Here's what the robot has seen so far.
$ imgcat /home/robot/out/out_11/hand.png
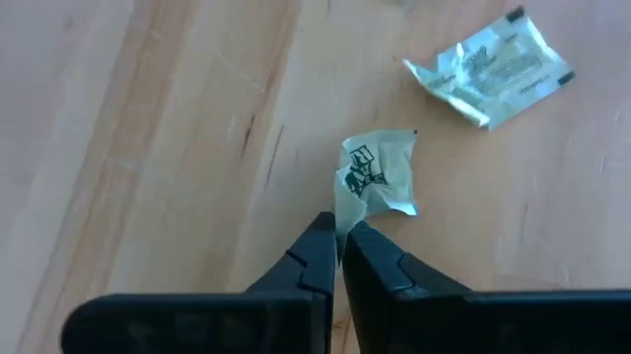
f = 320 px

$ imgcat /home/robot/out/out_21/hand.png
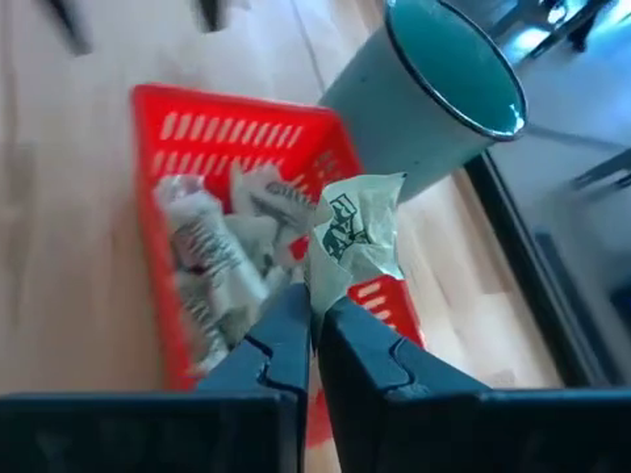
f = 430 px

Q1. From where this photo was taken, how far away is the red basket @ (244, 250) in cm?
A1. 18.6

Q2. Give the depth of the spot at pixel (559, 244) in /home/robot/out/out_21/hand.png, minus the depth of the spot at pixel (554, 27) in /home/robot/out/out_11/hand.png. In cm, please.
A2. 214.1

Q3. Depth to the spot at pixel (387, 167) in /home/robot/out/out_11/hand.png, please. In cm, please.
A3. 10.9

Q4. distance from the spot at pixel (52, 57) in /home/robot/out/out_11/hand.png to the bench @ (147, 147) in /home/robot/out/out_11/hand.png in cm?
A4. 6.0

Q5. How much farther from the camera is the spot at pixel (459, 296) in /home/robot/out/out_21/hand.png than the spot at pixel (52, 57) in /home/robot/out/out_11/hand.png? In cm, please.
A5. 17.9

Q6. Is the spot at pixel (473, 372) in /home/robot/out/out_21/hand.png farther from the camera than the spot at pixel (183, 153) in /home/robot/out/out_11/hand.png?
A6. yes

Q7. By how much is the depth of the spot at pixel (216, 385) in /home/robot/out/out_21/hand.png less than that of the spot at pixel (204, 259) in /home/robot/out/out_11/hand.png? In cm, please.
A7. 5.4

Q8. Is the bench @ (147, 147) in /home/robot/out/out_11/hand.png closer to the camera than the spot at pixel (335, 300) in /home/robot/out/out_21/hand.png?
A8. no

